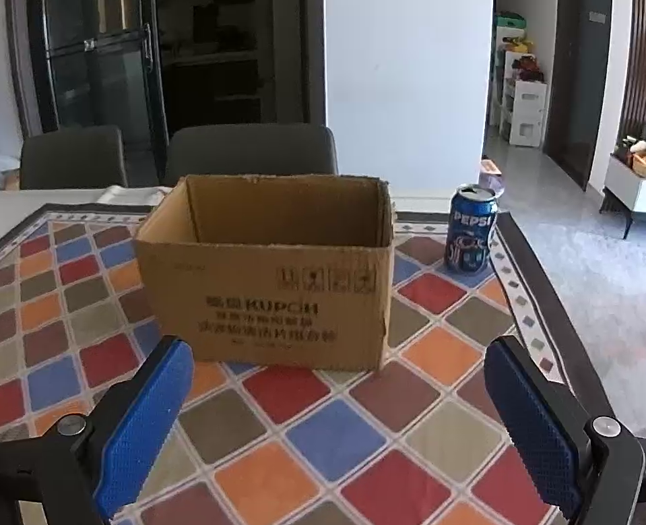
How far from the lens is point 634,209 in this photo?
179.8cm

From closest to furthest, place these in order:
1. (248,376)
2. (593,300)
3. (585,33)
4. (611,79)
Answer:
(248,376)
(593,300)
(611,79)
(585,33)

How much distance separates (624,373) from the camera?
119.2cm

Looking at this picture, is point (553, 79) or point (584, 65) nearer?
point (584, 65)

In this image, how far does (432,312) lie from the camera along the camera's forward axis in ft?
1.579

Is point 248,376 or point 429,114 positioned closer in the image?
point 248,376

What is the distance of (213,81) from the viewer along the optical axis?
10.688 ft

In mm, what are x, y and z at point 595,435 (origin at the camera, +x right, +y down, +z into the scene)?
(55, 37, 67)

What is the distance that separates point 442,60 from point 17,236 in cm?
138.1

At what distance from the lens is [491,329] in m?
0.447

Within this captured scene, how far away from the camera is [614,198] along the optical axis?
2.050 metres

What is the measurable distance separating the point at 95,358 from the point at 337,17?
50.87 inches

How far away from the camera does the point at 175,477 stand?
306mm

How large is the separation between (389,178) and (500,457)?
135.0cm

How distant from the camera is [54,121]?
168.1cm

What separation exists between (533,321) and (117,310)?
20.48 inches

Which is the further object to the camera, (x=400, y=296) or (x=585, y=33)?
(x=585, y=33)

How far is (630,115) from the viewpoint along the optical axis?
1.877 metres

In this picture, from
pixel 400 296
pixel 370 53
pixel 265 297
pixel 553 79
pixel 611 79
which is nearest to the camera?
pixel 265 297

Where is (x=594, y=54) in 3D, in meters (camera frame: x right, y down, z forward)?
(1.946, -1.444, 2.224)

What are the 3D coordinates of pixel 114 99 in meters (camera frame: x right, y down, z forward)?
(-0.969, -0.722, 1.626)

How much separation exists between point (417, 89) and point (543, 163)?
217.1 cm

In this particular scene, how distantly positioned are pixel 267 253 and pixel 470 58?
130.5 centimetres
